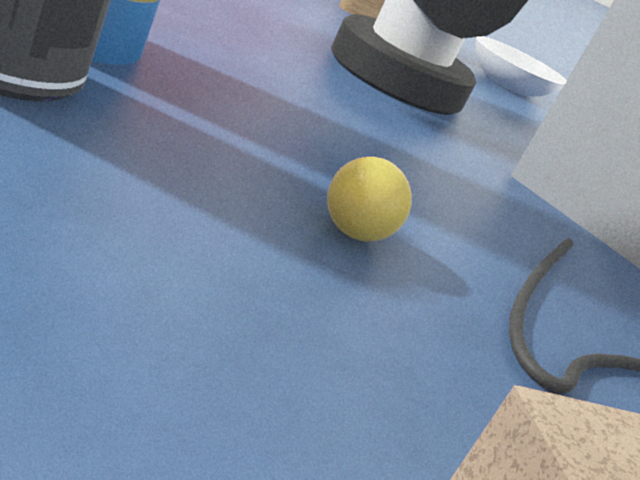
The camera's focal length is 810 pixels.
Operator: Tell me how far into the scene the bowl located at [513, 73] sits, measured from the camera. I need it in centimetres.
Robot: 90.6 centimeters
Operator: How far are the ball located at [369, 199] and the bowl located at [513, 73] from each other? I need it in centimetres.
Robot: 57.3 centimeters
Operator: Looking at this photo, is the ball located at [369, 199] farther from the camera than pixel [581, 186]? True or false?
Robot: false
Operator: Looking at this photo, what's the depth of pixel [127, 454]? I need it in centimetres.
Robot: 23.1 centimeters
Operator: Distance, pixel [463, 21] to pixel [336, 357]? I need it in centimetres.
Robot: 43.6 centimeters
Operator: What distance is there between pixel [581, 186] and pixel [596, 82]? I need it in centimetres.
Robot: 7.6 centimeters
Operator: Please verify whether the lens is less than 26 centimeters from pixel [596, 82]. True or false?
Robot: false
